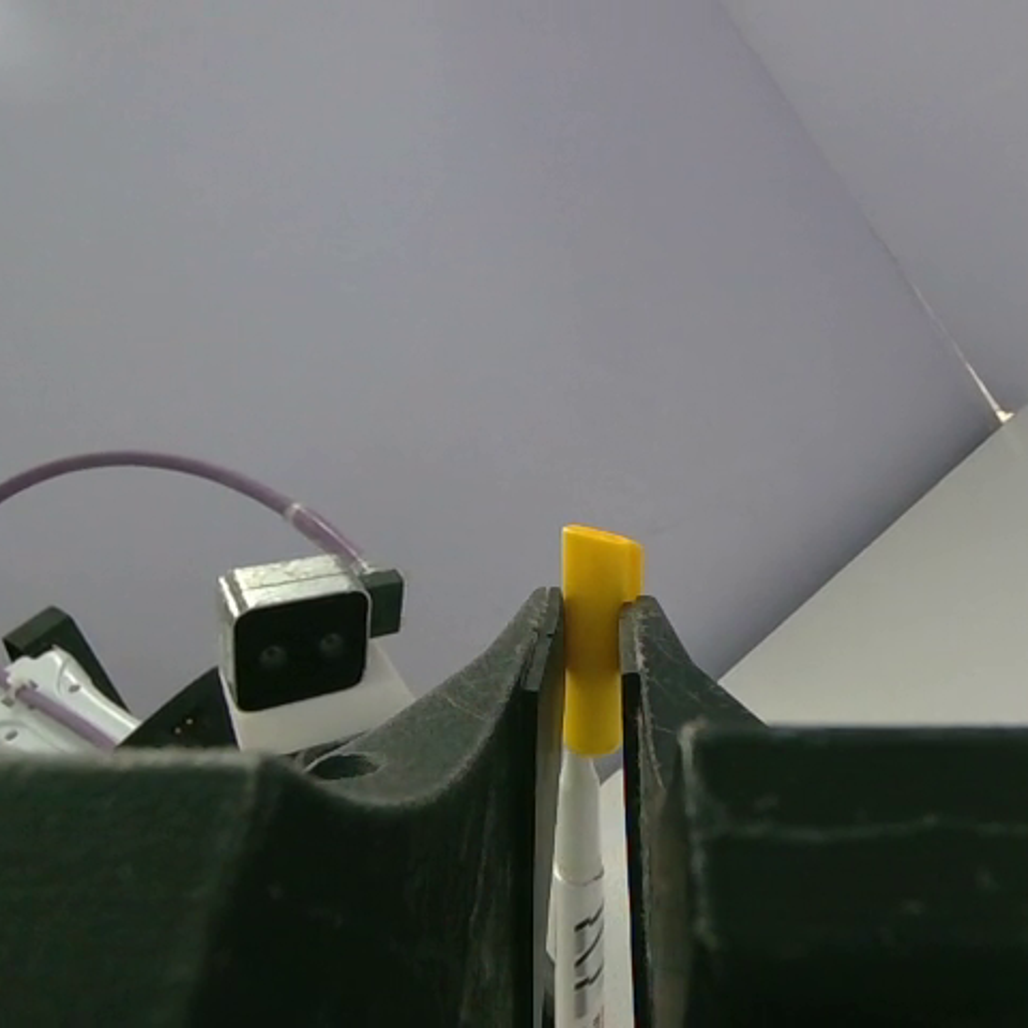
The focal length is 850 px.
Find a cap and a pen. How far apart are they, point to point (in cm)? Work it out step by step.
Cap: pixel (598, 609), depth ~ 14.7 cm
Pen: pixel (579, 900), depth ~ 16.5 cm
Offset in the image plane ~ 6.0 cm
Depth offset = 16.5 - 14.7 = 1.8 cm
Straight-line distance = sqrt(offset in the image plane**2 + depth offset**2) = sqrt(6.0**2 + 1.8**2) = 6.3 cm
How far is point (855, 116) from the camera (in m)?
0.80
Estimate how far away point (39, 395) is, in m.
0.69
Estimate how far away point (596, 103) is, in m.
0.80
